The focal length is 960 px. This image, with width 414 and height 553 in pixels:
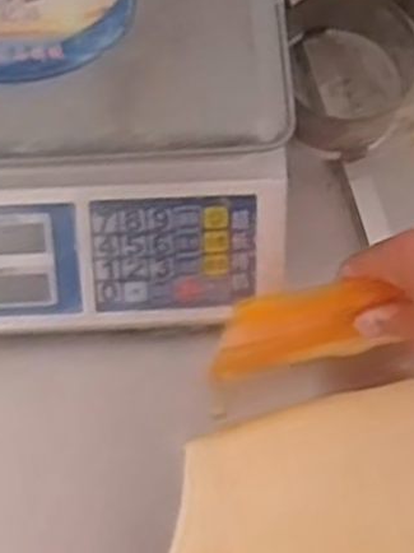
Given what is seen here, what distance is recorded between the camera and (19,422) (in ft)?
2.175

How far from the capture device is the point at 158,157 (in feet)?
1.978

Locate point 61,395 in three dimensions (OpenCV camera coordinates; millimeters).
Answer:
(-101, 83, 665)

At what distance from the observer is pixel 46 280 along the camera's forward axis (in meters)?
0.625

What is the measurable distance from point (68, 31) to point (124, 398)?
0.247 metres

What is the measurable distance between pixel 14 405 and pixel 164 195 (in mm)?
184

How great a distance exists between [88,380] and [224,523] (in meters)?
0.137

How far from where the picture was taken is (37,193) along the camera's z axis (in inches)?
23.84

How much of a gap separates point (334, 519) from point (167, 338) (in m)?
0.166

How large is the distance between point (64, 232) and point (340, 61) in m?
0.263

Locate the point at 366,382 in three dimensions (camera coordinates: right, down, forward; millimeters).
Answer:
(109, 73, 658)

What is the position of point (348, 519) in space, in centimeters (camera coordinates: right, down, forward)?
(9.2, 15.7, 61.7)

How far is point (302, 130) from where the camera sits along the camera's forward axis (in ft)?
2.258

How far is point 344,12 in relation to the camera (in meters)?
0.723

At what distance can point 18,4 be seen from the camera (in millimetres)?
626

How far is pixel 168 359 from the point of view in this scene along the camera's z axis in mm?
668

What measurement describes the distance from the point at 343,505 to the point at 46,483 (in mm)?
205

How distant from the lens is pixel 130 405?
0.668 m
